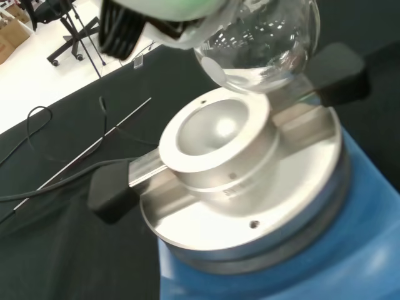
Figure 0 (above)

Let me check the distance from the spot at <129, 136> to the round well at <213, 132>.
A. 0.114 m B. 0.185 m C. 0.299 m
C. 0.299 m
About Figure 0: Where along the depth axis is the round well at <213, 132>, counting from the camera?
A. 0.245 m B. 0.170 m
A. 0.245 m
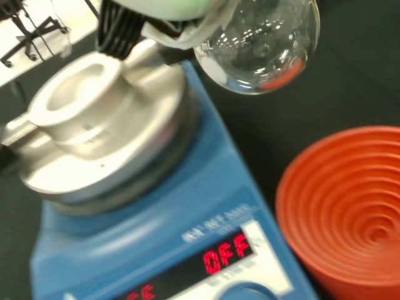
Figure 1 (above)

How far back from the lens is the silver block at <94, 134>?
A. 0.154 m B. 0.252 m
B. 0.252 m
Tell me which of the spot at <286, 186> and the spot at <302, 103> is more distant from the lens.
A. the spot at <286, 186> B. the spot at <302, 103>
B. the spot at <302, 103>
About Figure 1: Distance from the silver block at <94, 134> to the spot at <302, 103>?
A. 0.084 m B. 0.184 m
B. 0.184 m
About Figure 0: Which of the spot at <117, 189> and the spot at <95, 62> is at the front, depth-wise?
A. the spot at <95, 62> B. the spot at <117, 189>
B. the spot at <117, 189>
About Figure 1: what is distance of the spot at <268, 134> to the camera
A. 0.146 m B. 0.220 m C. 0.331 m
C. 0.331 m
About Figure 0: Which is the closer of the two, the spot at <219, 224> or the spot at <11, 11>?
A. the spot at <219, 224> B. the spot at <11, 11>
A. the spot at <219, 224>
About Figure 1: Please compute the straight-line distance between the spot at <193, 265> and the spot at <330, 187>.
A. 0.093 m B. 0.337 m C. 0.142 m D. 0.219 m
A. 0.093 m
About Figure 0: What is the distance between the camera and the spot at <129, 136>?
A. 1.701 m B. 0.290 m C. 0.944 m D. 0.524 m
D. 0.524 m
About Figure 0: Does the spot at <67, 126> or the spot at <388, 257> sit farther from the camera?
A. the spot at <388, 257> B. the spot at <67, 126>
B. the spot at <67, 126>
